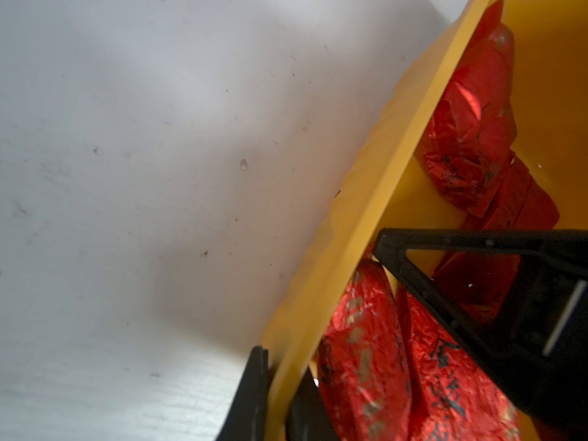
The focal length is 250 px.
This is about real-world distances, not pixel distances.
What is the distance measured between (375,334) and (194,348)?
81 mm

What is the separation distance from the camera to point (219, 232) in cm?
12.0

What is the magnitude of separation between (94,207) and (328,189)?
0.118 meters

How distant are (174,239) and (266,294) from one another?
0.176ft

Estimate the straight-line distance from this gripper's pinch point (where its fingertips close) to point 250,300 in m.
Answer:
0.036

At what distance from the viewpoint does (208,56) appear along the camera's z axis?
0.392 ft

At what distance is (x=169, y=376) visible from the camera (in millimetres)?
108

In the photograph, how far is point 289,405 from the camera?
0.227ft

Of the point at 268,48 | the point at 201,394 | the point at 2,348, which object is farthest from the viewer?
the point at 268,48

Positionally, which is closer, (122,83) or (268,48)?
(122,83)

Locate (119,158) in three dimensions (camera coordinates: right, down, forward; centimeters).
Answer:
(-7.5, -2.5, 10.0)

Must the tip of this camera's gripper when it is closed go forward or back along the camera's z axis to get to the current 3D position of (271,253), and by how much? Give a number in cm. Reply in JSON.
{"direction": "forward", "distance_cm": 3.7}

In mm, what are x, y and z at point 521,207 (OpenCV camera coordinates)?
(122, -7, 141)

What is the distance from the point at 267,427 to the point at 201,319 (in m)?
0.061

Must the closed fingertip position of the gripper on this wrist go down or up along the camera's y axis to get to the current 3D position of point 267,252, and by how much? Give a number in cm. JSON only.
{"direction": "up", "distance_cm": 3.3}

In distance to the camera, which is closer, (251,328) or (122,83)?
(122,83)

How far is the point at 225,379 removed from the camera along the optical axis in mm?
120

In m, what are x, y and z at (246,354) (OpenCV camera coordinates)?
(-0.025, 0.063, 0.125)

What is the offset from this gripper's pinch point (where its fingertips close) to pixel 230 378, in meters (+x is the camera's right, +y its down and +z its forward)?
(-0.025, 0.024, 0.025)

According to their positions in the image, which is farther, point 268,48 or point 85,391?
point 268,48

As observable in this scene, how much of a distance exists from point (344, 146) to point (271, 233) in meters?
0.072

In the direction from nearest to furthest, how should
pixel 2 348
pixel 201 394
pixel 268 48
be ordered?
pixel 2 348
pixel 201 394
pixel 268 48

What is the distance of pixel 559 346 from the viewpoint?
7.2 centimetres

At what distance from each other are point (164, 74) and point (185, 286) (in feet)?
0.304

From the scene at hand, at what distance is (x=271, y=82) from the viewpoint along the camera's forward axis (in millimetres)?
136

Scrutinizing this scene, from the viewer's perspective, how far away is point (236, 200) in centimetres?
12.4

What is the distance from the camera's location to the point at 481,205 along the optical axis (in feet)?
0.445
